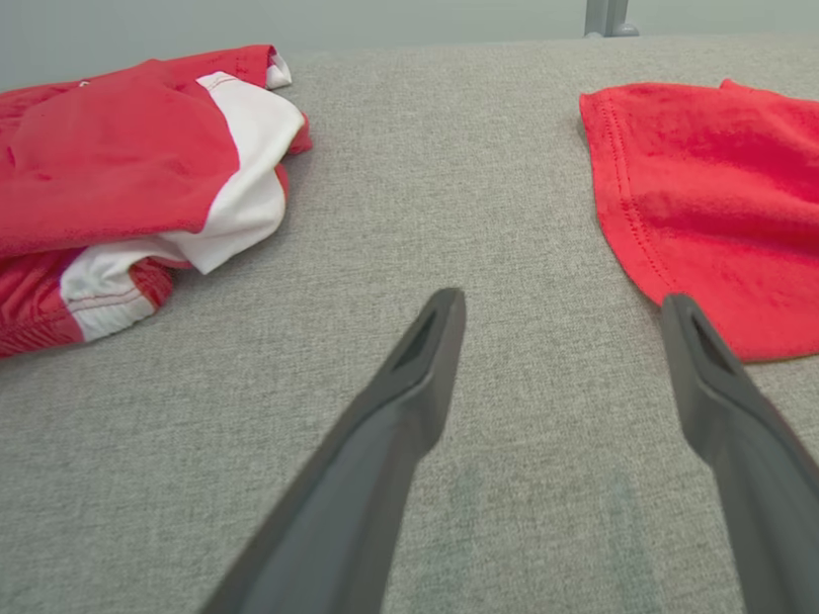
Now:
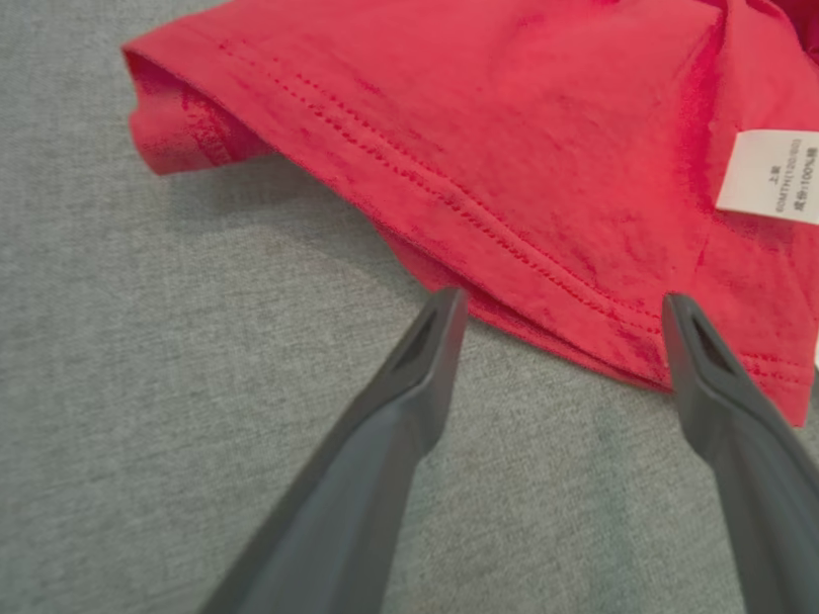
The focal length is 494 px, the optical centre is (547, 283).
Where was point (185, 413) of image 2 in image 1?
[698, 561]
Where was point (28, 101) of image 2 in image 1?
[526, 299]
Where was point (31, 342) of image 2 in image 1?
[584, 496]
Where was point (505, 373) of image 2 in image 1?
out of view
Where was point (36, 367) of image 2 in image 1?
[593, 517]
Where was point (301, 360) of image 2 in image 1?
hidden
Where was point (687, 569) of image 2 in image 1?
out of view
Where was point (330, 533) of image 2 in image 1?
on the gripper
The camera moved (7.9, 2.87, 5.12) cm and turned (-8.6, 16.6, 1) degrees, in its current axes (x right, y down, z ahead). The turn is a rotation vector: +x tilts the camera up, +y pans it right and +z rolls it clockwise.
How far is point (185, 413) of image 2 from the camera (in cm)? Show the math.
In image 1: (698, 561)
Lens distortion: small
Without the rotation = (698, 561) rotated by (8.6, -16.6, -1) degrees = (549, 460)
Disparity in x = 549 − 185 = 364 px
Pixels from centre = 549 − 547 = 2 px
Depth = (focal length × move right − pixels from centre × move ahead) ÷ disparity = (494 × 7.9 − 2 × 5.12) ÷ 364 = (3902.6 − 10.24) ÷ 364 = 3892.36 ÷ 364 = 10.7 cm
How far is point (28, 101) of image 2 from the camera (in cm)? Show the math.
In image 1: (526, 299)
Lens distortion: too large to triangulate
Depth by eye ≈ 12.5 cm
